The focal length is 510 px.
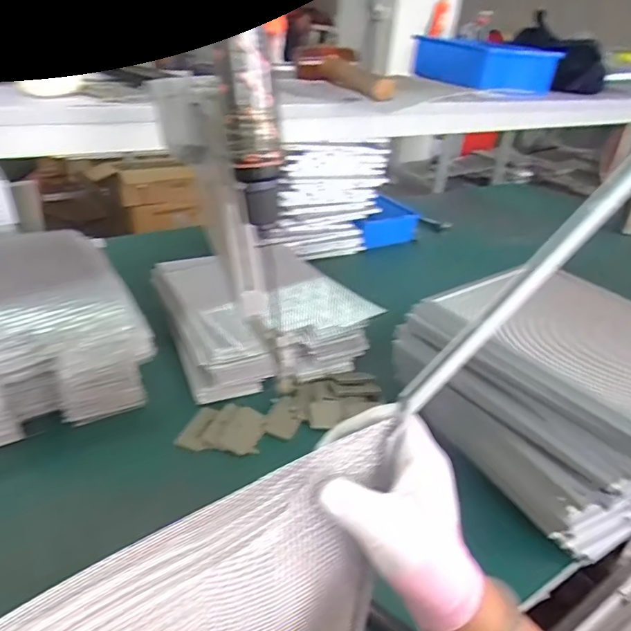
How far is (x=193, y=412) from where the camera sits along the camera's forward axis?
78.4cm

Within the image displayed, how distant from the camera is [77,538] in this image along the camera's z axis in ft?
2.158

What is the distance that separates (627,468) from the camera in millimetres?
511

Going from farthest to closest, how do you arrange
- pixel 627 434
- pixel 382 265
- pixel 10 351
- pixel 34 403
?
pixel 382 265 > pixel 34 403 > pixel 10 351 > pixel 627 434

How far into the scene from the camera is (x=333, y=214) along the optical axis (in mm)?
1249

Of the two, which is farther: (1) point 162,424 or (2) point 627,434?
(1) point 162,424

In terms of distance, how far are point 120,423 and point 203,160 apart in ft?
1.680

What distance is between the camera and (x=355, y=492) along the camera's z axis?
305 mm

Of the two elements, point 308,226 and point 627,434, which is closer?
point 627,434

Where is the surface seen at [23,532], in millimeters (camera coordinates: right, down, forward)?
(-368, 274, 639)

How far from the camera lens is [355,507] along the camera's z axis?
30.2 centimetres

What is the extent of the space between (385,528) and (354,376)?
0.547 m

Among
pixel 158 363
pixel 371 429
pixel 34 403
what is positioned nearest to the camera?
pixel 371 429

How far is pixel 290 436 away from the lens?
76.2 cm

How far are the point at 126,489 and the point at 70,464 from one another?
0.085 m

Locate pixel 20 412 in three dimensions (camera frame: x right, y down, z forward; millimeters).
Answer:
(-407, 134, 699)

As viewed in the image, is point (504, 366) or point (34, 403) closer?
point (504, 366)

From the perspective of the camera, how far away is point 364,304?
0.891 metres

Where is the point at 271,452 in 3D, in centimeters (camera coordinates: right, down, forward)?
(-6.4, 20.0, 73.6)

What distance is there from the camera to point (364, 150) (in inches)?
46.19

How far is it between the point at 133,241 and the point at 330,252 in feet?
1.658

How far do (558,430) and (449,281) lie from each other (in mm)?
926

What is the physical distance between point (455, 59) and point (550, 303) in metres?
0.488
